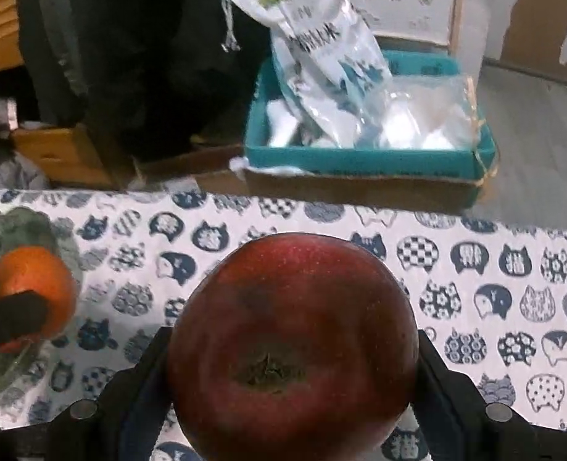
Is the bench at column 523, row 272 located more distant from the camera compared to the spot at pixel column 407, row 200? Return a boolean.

False

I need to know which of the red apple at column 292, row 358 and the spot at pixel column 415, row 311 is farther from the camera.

The spot at pixel column 415, row 311

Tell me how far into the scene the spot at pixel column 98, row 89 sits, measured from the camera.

0.555 meters

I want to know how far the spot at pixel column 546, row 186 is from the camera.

0.924 meters

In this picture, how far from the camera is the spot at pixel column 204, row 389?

0.078 meters

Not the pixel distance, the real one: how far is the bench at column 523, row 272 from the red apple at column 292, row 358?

0.345 meters

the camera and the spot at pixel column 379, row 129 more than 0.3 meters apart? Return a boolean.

True

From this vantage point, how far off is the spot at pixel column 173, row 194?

0.412 meters

